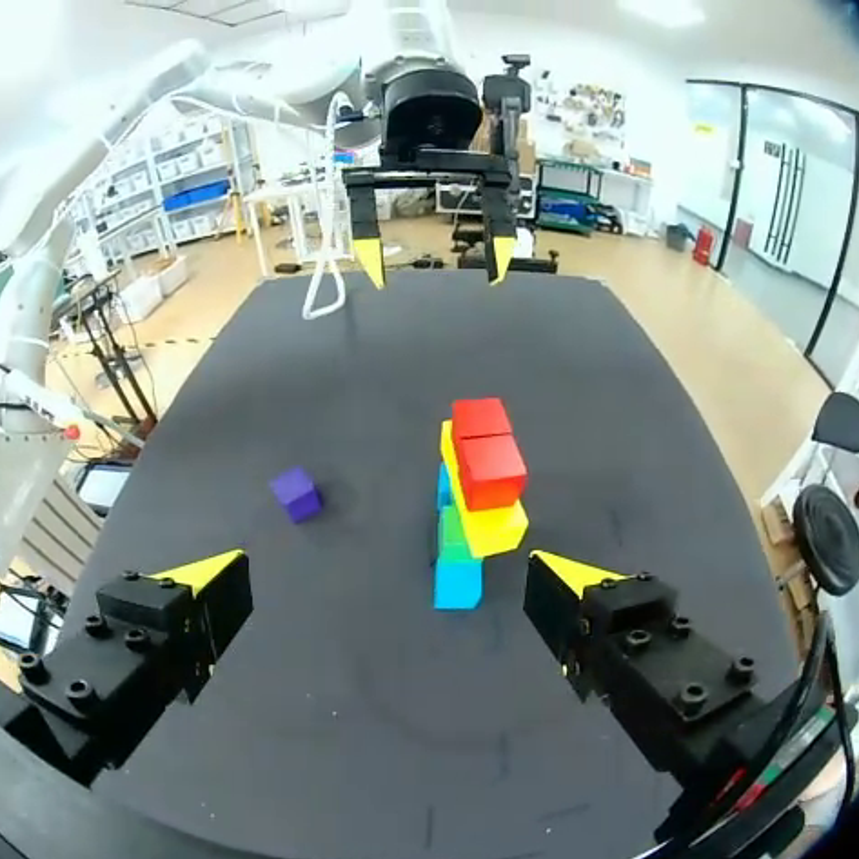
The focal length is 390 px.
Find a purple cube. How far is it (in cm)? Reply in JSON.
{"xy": [298, 493], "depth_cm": 29.9}
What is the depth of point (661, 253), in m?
3.07
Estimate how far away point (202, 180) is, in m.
3.31
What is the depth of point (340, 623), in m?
0.25
